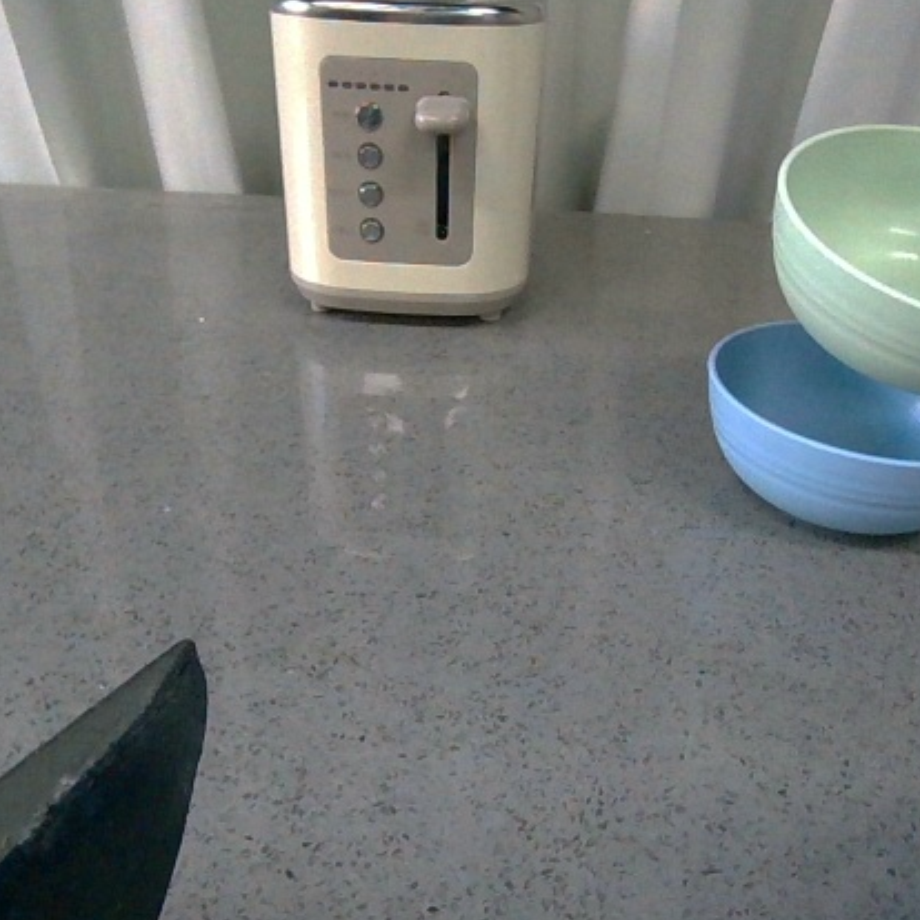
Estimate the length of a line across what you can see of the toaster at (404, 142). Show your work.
True size ≈ 14.3 cm
Endpoints: (282, 137), (535, 148)
Size in pixels = sqrt((535 - 282)^2 + (148 - 137)^2) = 253 px
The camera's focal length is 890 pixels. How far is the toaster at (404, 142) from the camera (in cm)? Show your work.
Depth = focal length * true size / size in pixels = 890 * 14.3 / 253 = 50.3 cm
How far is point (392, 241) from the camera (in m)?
0.517
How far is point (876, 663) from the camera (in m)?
0.318
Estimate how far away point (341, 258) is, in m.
0.526
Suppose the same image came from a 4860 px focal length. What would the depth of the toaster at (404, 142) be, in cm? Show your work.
Depth = focal length * true size / size in pixels = 4860 * 14.3 / 253 = 274.7 cm
